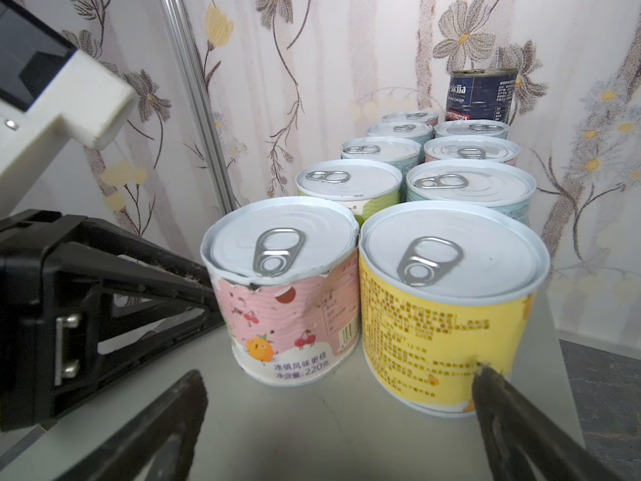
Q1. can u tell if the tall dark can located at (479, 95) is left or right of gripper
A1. Right

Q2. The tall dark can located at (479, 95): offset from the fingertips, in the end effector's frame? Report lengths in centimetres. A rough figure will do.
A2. 16 cm right, then 8 cm up, then 27 cm forward

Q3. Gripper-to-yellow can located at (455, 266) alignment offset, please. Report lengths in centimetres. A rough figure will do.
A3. 5 cm right, then 3 cm up

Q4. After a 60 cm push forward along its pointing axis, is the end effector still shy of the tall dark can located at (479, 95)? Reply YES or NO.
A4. NO

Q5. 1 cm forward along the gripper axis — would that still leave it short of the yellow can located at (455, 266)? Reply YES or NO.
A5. YES

